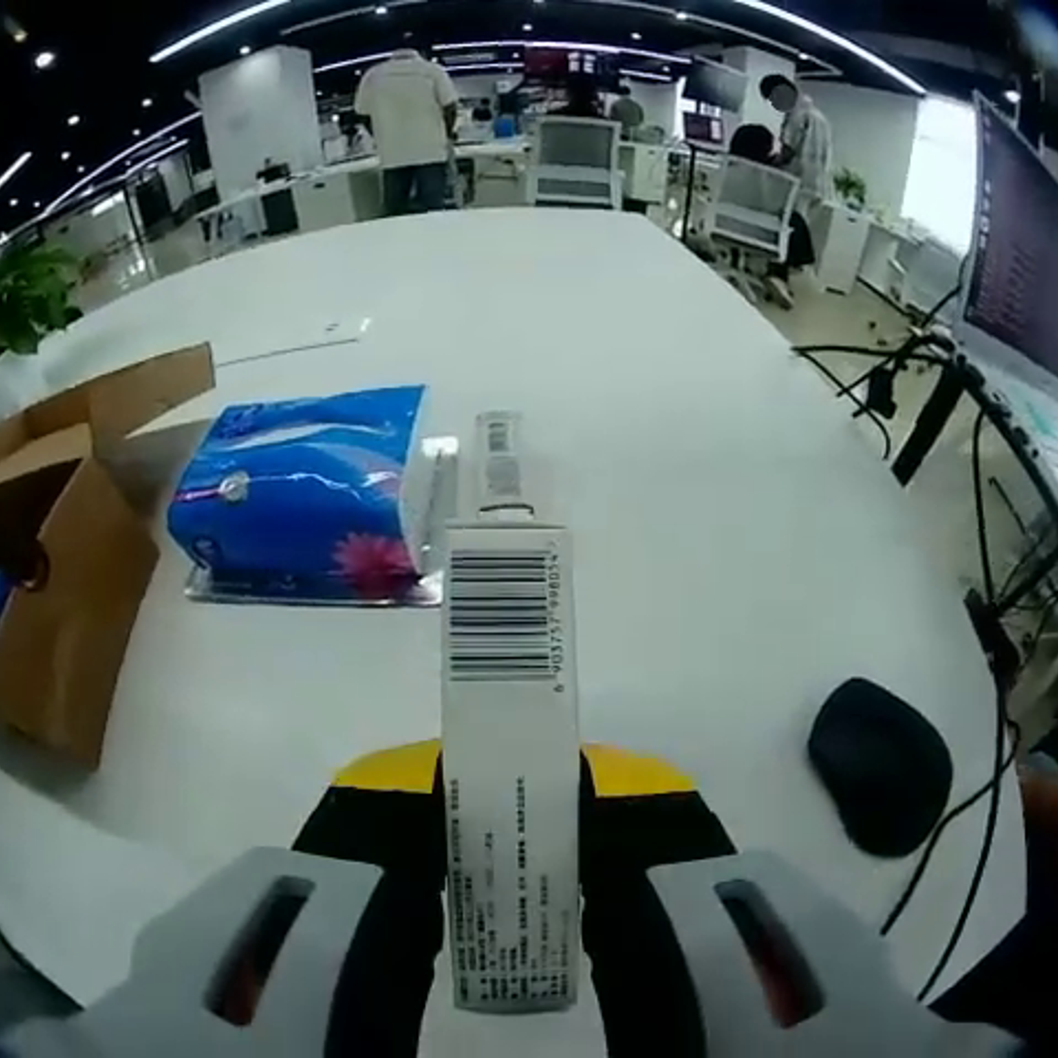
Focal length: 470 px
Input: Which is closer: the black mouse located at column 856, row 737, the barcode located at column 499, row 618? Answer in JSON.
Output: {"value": "barcode"}
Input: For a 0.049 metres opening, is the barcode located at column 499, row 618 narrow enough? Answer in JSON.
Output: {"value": true}
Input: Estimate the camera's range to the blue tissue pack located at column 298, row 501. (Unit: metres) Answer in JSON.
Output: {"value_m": 0.195}
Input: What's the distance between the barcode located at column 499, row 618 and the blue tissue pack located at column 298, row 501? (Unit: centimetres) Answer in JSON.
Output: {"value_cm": 13.7}
